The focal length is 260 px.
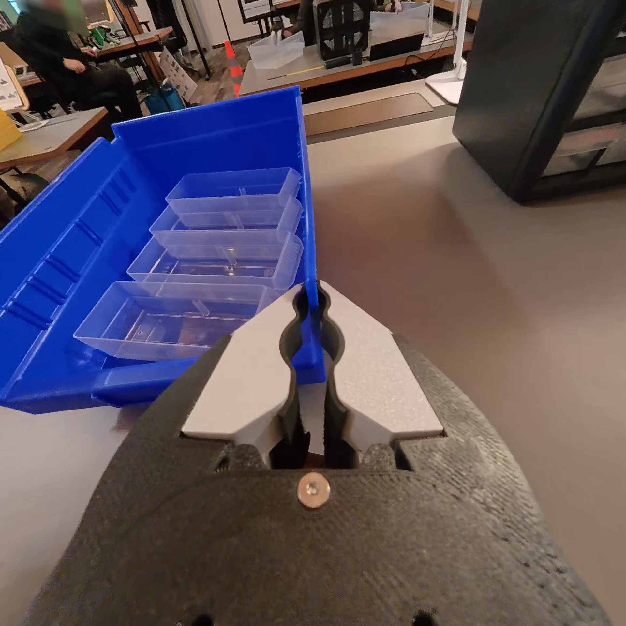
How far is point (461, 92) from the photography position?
311 millimetres

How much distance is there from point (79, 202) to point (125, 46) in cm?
422.0

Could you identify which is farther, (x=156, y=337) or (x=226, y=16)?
(x=226, y=16)

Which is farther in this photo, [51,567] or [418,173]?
[418,173]

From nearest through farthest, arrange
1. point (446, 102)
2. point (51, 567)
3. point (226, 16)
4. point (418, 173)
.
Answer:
point (51, 567) → point (418, 173) → point (446, 102) → point (226, 16)

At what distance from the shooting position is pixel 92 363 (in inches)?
8.54

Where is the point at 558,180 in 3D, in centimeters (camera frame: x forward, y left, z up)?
(24.9, -23.3, 12.6)

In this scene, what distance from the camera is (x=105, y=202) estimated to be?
0.265 meters

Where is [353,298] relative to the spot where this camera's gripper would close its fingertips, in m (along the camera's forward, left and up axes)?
(0.079, -0.035, -0.003)

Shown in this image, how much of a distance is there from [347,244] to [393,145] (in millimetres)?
217

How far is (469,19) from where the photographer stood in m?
1.330

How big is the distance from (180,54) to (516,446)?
621.1 cm

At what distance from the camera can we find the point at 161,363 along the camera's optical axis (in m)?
0.154

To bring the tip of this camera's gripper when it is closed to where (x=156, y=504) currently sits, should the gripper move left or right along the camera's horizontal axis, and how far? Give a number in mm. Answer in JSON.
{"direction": "left", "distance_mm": 31}

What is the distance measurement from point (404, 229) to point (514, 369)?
16.3cm

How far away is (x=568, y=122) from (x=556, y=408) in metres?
0.216

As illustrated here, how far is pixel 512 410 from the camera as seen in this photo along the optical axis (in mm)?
162

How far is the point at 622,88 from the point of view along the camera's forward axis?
0.200 metres

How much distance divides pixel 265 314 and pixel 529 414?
0.170m

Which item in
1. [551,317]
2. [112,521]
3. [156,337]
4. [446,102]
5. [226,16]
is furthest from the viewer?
[226,16]

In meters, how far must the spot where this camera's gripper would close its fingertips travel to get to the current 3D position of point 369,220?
0.174

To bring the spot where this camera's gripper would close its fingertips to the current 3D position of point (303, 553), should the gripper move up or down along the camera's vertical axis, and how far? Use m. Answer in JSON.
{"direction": "down", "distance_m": 0.055}

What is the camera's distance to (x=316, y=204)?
324 mm

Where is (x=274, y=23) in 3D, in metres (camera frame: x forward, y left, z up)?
(2.056, 0.302, 2.265)

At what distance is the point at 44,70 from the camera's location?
2.424 meters

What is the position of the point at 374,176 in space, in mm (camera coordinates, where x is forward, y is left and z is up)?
(342, -80, 178)

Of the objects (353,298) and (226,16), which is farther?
(226,16)
